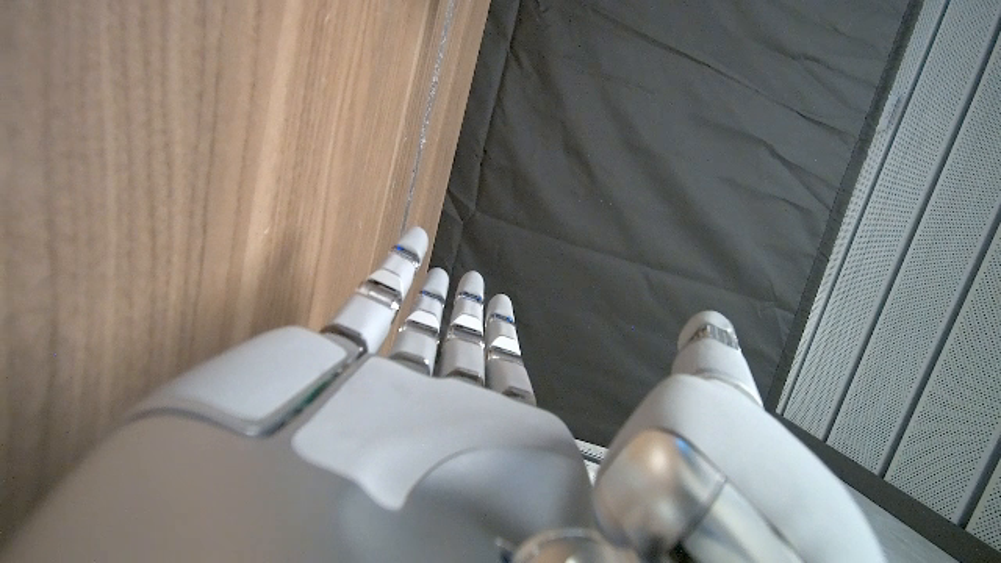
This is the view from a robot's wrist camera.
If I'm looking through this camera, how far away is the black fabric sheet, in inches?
27.1 in from the camera.

